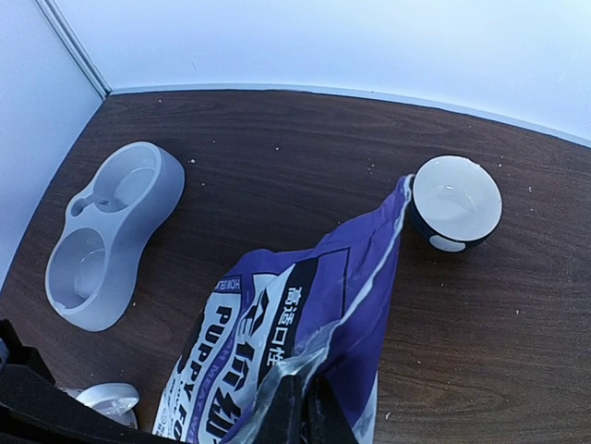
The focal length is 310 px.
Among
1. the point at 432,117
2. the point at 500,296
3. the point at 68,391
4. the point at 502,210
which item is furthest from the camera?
the point at 432,117

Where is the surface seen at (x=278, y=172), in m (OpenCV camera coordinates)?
(-0.031, -0.067, 0.443)

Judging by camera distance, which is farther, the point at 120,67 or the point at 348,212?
the point at 120,67

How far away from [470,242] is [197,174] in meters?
0.389

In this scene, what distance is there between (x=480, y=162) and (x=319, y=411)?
1.477 ft

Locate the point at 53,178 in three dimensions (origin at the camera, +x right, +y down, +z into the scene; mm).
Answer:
(-538, -91, 531)

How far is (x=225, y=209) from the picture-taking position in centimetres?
42.5

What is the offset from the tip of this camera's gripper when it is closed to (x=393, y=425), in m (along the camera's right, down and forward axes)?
(0.098, 0.163, 0.182)

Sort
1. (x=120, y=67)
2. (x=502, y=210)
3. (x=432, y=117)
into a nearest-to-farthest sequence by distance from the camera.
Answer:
1. (x=502, y=210)
2. (x=432, y=117)
3. (x=120, y=67)

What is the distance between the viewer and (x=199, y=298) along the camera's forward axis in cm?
37.1

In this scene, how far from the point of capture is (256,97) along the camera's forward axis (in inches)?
20.87

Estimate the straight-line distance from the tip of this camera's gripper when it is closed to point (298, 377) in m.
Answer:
0.010

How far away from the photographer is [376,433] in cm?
27.3

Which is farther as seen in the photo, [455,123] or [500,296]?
[455,123]

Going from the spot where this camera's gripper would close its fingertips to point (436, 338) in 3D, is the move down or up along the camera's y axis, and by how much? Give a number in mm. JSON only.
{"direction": "down", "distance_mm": 77}

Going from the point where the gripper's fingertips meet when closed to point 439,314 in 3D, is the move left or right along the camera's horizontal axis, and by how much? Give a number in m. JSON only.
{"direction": "right", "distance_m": 0.157}

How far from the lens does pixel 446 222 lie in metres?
0.344

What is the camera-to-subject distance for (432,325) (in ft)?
1.046

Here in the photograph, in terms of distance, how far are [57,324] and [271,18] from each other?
59.6 cm

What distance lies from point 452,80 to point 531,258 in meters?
0.301

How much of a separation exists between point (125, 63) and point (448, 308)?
0.770 meters

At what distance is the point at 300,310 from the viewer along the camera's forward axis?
0.387 ft

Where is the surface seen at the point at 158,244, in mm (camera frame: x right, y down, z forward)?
(-202, 35, 415)

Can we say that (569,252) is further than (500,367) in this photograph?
Yes

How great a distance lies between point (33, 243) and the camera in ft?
1.497

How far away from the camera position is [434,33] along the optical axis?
37.9 cm

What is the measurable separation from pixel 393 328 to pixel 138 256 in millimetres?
349
